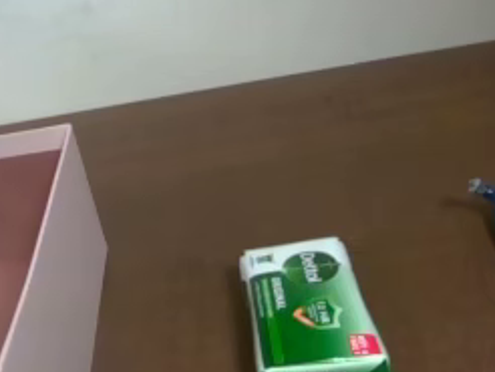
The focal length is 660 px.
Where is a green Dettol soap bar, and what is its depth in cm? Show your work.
Location: (318, 348)
Edges: (254, 330), (367, 312)
Size in pixels = sqrt((367 - 254)^2 + (330 - 312)^2) = 114 px
Physical size ≈ 5.3 cm
Distance = focal length * physical size / size in pixels = 660 * 5.3 / 114 = 30.7 cm
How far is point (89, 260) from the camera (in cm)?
37.3
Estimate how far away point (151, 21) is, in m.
0.603
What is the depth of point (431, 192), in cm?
41.9
